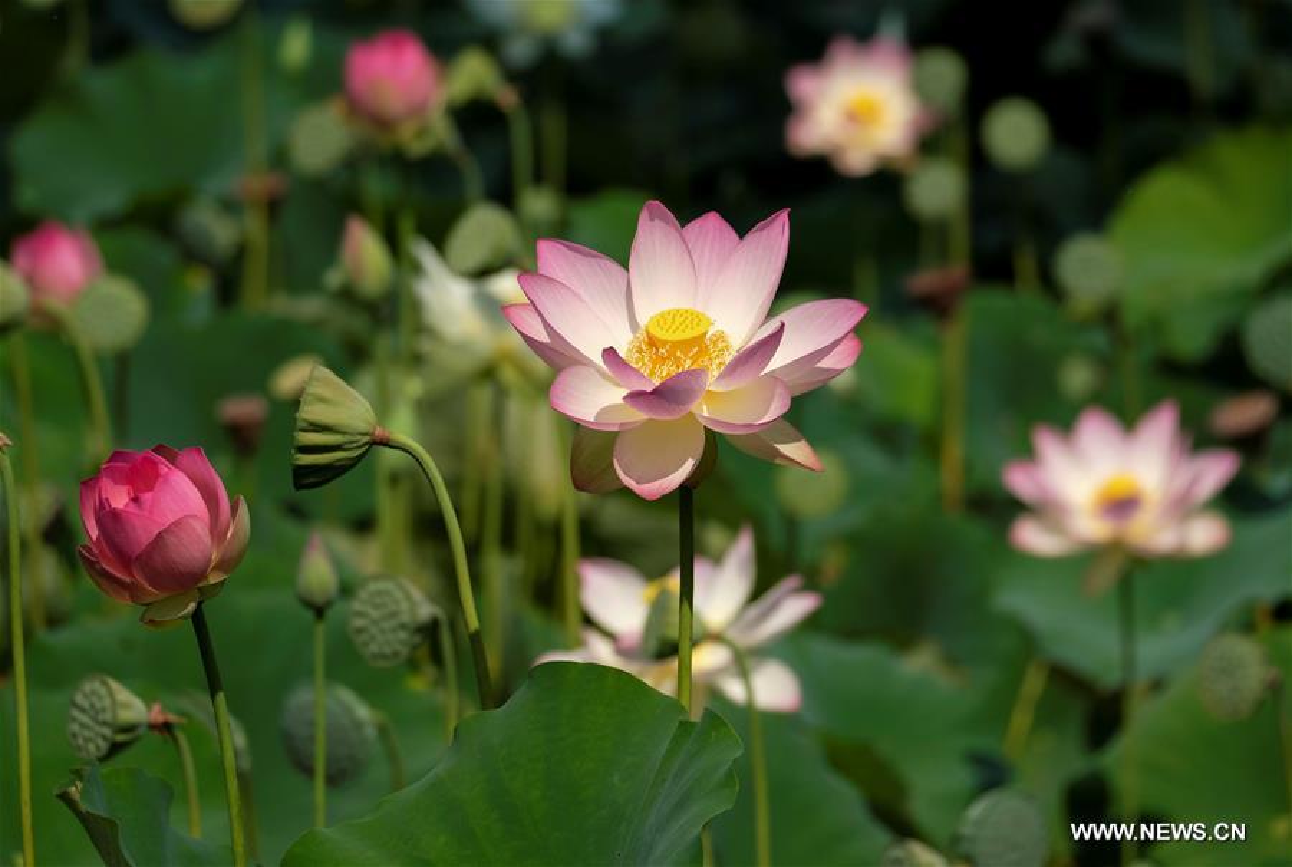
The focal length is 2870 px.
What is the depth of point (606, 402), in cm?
173.6
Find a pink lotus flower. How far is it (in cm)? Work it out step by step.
Position in the image: (679, 348)
Opposite edges: (536, 350), (860, 342)
Size in the image = √((860 − 536)² + (350 − 342)²) = 324 px
Real size ≈ 19.9 cm
Distance = focal length × real size / size in the image = 2870 × 19.9 / 324 = 176.3 cm
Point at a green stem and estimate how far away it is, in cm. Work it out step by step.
Position in the image: (457, 556)
Opposite edges: (408, 438), (491, 705)
Size in the image = √((491 − 408)² + (705 − 438)²) = 280 px
Real size ≈ 17.0 cm
Distance = focal length × real size / size in the image = 2870 × 17.0 / 280 = 174.2 cm
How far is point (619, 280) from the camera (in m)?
1.79
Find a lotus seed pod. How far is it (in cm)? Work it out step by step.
Position in the image: (329, 429)
Opposite edges: (316, 487), (340, 378)
Size in the image = √((340 − 316)² + (487 − 378)²) = 112 px
Real size ≈ 6.7 cm
Distance = focal length × real size / size in the image = 2870 × 6.7 / 112 = 171.7 cm
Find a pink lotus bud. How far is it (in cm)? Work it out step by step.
Position in the image: (161, 530)
Opposite edges: (118, 452), (200, 600)
Size in the image = √((200 − 118)² + (600 − 452)²) = 169 px
Real size ≈ 10.1 cm
Distance = focal length × real size / size in the image = 2870 × 10.1 / 169 = 171.5 cm
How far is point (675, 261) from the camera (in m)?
1.80
